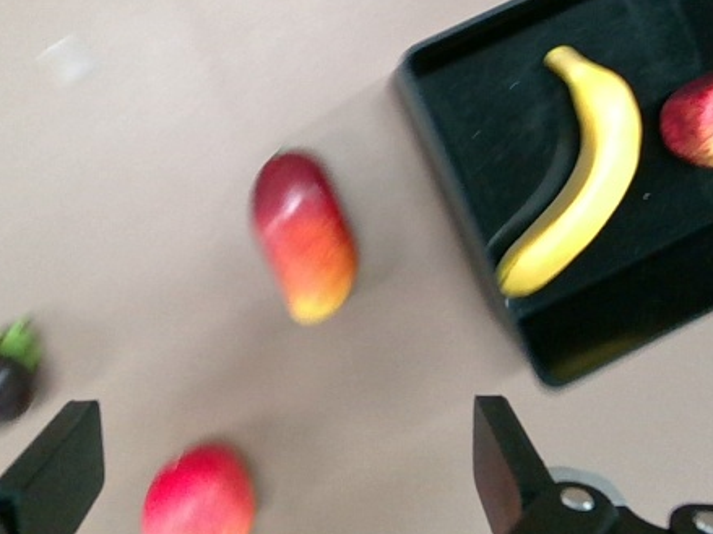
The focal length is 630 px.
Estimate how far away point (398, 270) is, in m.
0.490
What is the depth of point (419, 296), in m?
0.494
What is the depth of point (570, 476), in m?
0.496
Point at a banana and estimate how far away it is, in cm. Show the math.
Position in the image: (592, 195)
Opposite edges: (553, 277), (601, 67)
Apparent size = √((601 − 553)² + (277 − 67)²) = 215 px
Physical size ≈ 16.0 cm
Depth = focal length × physical size / apparent size = 630 × 16.0 / 215 = 46.9 cm
